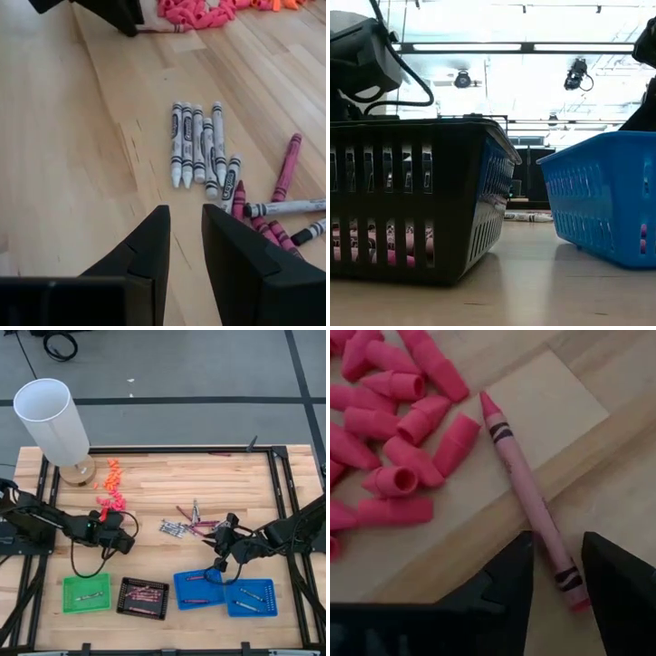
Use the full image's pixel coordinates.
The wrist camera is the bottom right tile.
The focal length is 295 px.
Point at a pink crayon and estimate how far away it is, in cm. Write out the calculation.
Pixel: (527, 496)
Opposite edges: (480, 393), (582, 608)
Apparent size = √((582 - 480)² + (608 - 393)²) = 238 px
Actual size ≈ 9.2 cm
Depth = focal length · actual size / apparent size = 295 · 9.2 / 238 = 11.4 cm
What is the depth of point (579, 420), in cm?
12.0
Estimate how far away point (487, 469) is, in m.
0.115
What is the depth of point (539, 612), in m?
0.105
